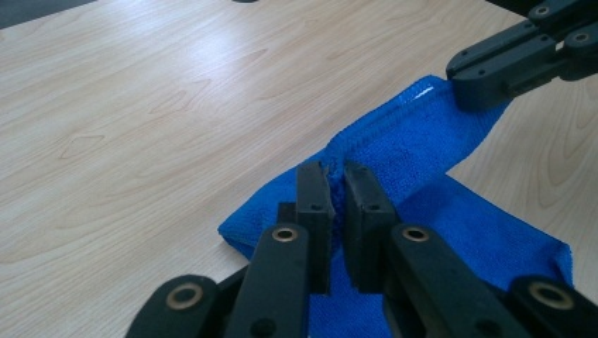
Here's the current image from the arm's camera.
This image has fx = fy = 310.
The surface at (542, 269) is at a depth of 7in.
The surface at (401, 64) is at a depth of 13in.
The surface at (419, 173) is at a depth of 5in.
